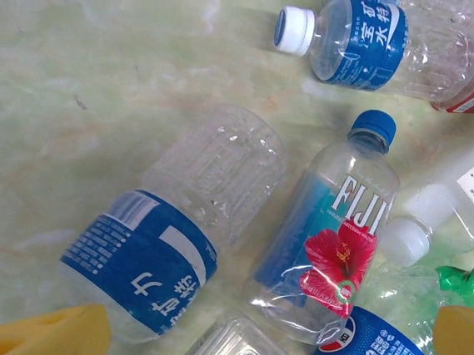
Along the tool axis, the Fiji bottle seen at (333, 241) sits beyond the tool tip by 0.079 m.
Centering the tool tip on the Fiji bottle seen at (333, 241) calls for a sideways translation of 0.034 m to the right.
